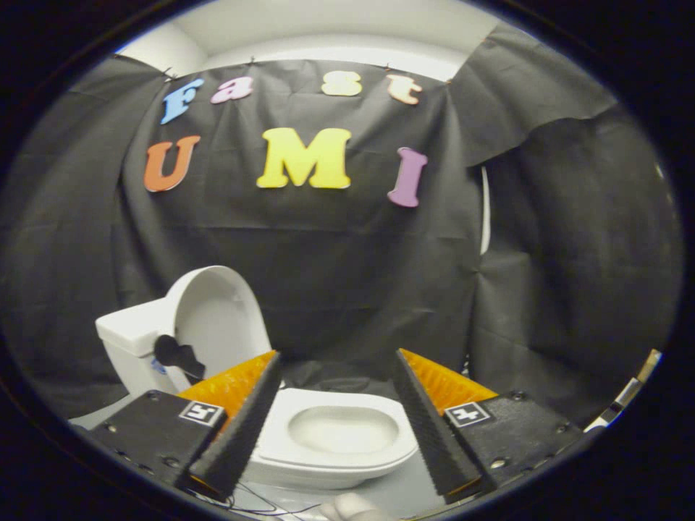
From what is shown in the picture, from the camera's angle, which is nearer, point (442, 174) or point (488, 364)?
point (488, 364)

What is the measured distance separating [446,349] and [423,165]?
1054mm

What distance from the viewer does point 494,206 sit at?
33.31 inches

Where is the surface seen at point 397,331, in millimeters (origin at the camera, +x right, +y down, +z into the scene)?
(259, 413, 1126)

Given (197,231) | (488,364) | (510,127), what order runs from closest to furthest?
(510,127) < (488,364) < (197,231)

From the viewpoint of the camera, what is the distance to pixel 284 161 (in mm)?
922

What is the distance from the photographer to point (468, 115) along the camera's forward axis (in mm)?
808

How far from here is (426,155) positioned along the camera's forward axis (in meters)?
0.978

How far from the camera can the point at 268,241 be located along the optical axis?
3.301ft

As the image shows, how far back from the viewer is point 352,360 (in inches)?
44.76

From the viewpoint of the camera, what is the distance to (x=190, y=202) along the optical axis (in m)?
0.908

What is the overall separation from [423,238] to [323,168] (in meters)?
0.578

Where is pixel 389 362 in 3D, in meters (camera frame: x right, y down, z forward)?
(0.228, 0.617, 1.115)

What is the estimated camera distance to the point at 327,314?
1.106m

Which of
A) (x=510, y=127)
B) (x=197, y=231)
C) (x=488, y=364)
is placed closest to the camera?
(x=510, y=127)

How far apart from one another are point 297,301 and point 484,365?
0.939 meters

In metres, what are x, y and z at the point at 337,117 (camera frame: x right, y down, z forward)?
(-0.045, -0.788, 0.916)

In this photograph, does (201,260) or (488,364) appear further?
(201,260)

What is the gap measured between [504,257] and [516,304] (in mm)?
226

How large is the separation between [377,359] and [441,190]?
3.370 feet

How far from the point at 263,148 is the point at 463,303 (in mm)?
1263

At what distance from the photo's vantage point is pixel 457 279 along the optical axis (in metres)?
1.025

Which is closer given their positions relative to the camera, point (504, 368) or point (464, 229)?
point (504, 368)
